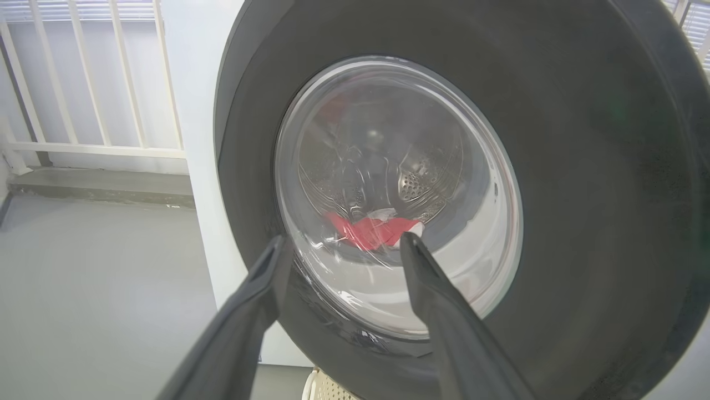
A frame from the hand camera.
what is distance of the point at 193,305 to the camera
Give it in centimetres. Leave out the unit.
78.4

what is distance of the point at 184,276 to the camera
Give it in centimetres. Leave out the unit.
89.1

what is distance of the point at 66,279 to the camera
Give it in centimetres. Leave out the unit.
84.0

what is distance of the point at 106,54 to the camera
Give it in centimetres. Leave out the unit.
105.5

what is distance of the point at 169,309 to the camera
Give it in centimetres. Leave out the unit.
76.5

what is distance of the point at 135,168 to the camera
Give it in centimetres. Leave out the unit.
133.0

